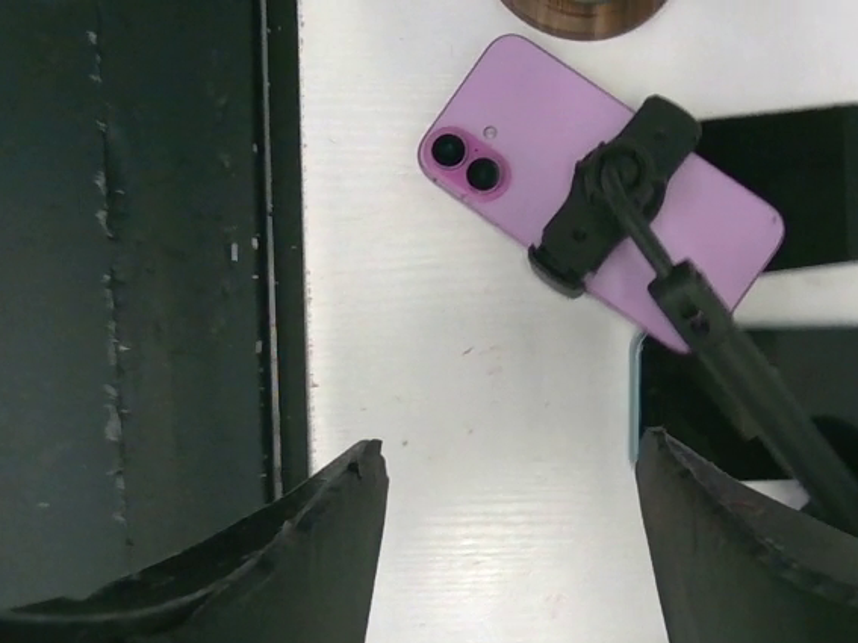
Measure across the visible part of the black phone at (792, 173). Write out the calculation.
True size ≈ 6.9 cm
Edge pixels: (786, 112), (803, 267)
Apparent size = √((803 − 786)² + (267 − 112)²) = 156 px
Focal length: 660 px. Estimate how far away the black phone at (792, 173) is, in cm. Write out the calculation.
Depth = focal length × true size / apparent size = 660 × 6.9 / 156 = 29.2 cm
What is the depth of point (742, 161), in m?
0.286
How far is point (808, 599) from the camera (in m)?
0.061
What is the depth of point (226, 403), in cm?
28.6
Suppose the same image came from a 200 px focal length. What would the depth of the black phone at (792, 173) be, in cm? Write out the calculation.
Depth = focal length × true size / apparent size = 200 × 6.9 / 156 = 8.8 cm
